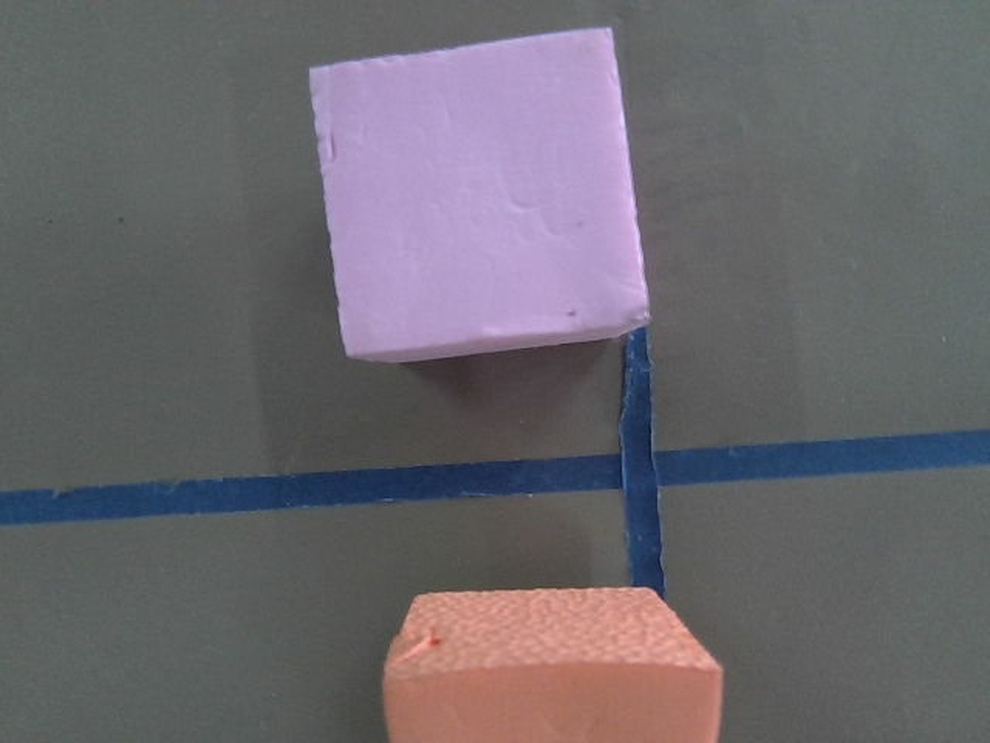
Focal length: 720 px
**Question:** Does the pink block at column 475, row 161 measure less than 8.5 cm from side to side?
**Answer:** yes

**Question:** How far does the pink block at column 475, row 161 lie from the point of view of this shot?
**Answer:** about 14 cm

